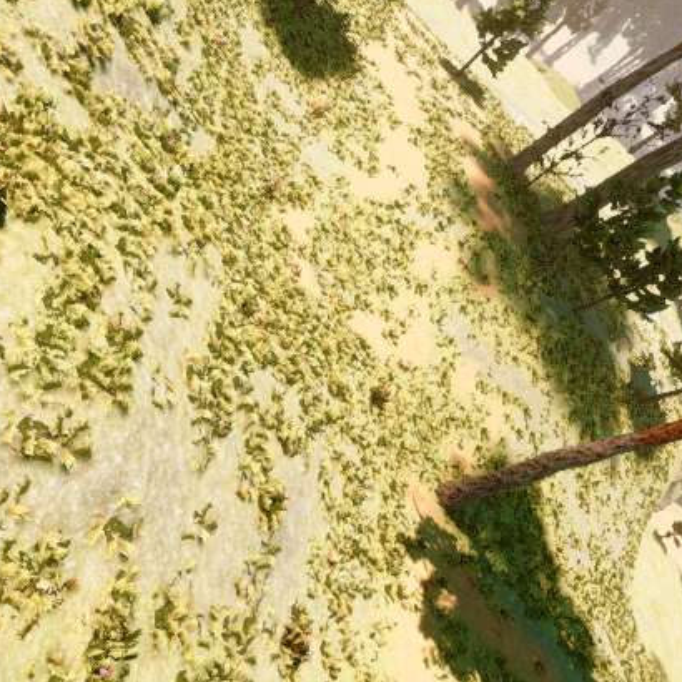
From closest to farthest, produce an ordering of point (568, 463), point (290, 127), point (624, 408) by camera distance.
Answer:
point (568, 463), point (290, 127), point (624, 408)

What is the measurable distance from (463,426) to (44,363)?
1629 cm

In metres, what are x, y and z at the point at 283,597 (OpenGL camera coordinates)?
(-1.13, -4.97, -9.99)

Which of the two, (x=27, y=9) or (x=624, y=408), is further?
(x=624, y=408)

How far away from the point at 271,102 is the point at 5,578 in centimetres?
1777

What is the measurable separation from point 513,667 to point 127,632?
12.4 m

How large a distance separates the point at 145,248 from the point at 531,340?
1836 centimetres

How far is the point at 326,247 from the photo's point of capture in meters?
18.4

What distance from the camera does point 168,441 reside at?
7364mm

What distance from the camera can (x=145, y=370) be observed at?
284 inches

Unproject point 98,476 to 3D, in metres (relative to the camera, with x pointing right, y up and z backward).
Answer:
(-2.95, -1.65, -6.07)

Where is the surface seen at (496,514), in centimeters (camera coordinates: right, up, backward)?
(532, -613, -1919)

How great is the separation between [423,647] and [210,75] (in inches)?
651

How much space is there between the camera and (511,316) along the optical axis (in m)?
22.8

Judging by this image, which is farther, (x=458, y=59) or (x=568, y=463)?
(x=458, y=59)

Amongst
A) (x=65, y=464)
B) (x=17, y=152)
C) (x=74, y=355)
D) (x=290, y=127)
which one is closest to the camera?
(x=65, y=464)

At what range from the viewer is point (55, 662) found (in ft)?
16.6

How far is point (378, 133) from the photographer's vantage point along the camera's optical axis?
74.5 ft

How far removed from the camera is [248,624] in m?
8.71

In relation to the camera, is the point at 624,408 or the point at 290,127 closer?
the point at 290,127

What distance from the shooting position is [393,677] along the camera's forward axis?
39.8ft

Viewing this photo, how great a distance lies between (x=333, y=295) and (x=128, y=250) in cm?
1010

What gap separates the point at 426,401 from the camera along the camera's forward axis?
1890cm
